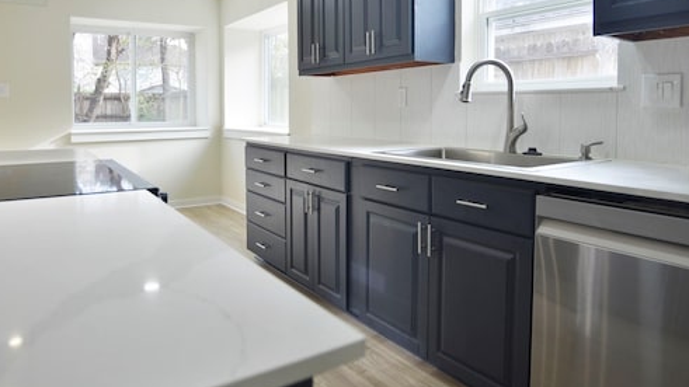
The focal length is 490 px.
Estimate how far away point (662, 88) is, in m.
1.721
